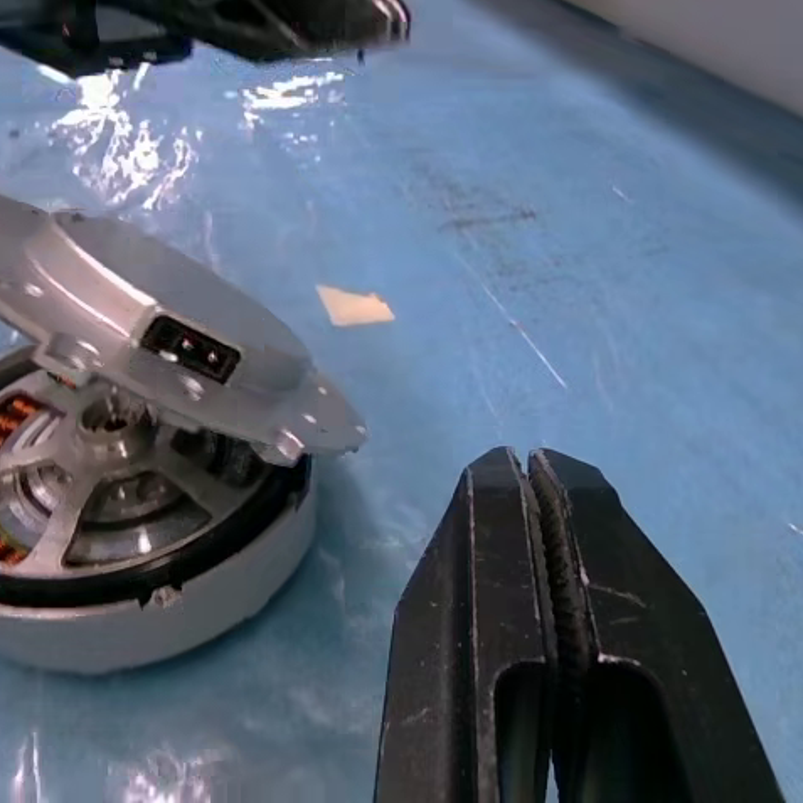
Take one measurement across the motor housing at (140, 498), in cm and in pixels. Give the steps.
Actual size: about 9.4 cm
Edges: (140, 231), (140, 665)
Size in the image = 665 - 231 = 434 px
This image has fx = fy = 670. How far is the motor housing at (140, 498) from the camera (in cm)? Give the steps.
Depth = focal length * actual size / size in the image = 670 * 9.4 / 434 = 14.5 cm
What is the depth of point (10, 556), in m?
0.14
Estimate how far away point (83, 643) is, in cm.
13.9
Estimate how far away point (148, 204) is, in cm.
30.2
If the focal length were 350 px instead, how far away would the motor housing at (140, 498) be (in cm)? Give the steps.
Depth = focal length * actual size / size in the image = 350 * 9.4 / 434 = 7.6 cm
